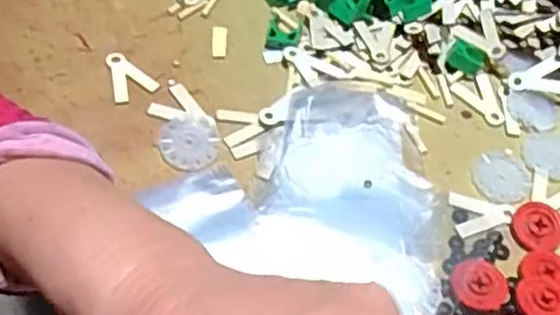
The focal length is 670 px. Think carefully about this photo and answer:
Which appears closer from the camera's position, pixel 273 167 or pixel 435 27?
pixel 273 167

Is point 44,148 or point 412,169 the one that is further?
point 412,169

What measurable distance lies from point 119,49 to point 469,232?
273 mm

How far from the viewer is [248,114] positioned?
45.4 cm

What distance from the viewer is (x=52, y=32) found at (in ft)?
1.567

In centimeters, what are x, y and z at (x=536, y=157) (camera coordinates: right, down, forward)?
(17.8, 0.0, 46.5)

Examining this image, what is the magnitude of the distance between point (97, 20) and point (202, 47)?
8.2 cm

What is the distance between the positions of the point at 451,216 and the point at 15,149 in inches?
10.75

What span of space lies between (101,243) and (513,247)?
0.927 ft

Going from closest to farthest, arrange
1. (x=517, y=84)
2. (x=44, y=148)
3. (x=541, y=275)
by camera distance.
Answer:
(x=44, y=148) → (x=541, y=275) → (x=517, y=84)

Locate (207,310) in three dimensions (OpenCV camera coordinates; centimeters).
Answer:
(-2.1, 4.5, 19.8)

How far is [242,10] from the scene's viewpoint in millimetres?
515

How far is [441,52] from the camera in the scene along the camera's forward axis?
19.79 inches

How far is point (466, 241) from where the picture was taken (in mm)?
419

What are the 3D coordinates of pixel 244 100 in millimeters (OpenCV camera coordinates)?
(-24, -39, 459)

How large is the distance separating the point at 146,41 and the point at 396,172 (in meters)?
0.205

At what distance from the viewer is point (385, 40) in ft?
1.665

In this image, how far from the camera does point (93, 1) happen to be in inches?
19.97

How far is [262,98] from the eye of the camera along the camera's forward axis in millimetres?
459

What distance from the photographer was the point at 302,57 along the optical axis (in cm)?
48.8

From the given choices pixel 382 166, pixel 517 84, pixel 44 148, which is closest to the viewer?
pixel 44 148

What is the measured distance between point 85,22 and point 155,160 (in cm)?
13.4

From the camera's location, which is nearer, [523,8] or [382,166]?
[382,166]
